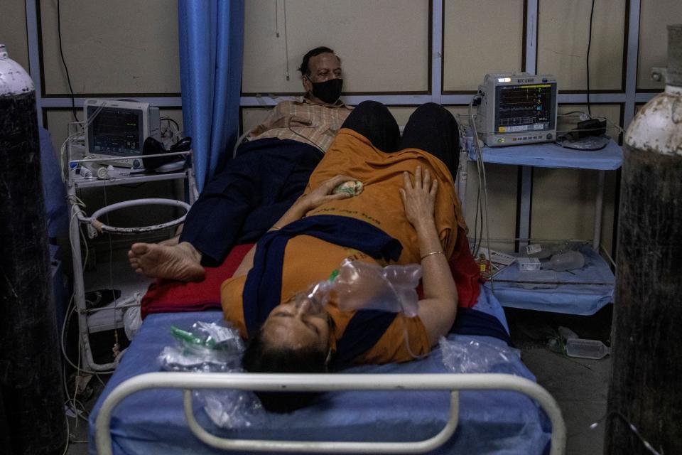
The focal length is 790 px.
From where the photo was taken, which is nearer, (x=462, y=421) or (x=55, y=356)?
(x=462, y=421)

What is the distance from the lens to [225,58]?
3107 mm

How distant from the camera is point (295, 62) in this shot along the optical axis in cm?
355

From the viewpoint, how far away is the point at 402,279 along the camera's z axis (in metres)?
2.08

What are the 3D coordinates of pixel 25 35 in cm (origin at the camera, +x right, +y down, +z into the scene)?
(-141, -86, 351)

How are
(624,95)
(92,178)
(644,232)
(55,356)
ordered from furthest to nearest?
(624,95)
(92,178)
(55,356)
(644,232)

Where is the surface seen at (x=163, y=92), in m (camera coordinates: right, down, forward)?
(-0.81, -0.61, 3.59)

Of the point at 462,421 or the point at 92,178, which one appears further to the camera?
the point at 92,178

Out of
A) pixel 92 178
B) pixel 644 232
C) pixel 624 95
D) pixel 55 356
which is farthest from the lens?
pixel 624 95

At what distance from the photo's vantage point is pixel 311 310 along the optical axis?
6.09 ft

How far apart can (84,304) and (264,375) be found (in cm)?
154

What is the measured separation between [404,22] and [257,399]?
2.20 meters

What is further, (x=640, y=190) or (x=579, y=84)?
(x=579, y=84)

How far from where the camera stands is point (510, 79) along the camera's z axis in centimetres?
313

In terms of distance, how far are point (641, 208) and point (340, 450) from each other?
30.7 inches

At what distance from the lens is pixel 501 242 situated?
368 centimetres

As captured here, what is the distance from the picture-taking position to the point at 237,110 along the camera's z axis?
339cm

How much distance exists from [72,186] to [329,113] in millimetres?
1097

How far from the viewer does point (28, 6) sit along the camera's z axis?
3.47 m

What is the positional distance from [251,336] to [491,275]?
1492 millimetres

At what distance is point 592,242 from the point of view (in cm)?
356

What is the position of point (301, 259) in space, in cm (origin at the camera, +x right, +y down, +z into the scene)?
(-11, 8, 211)

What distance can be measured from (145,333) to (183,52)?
1.43 metres
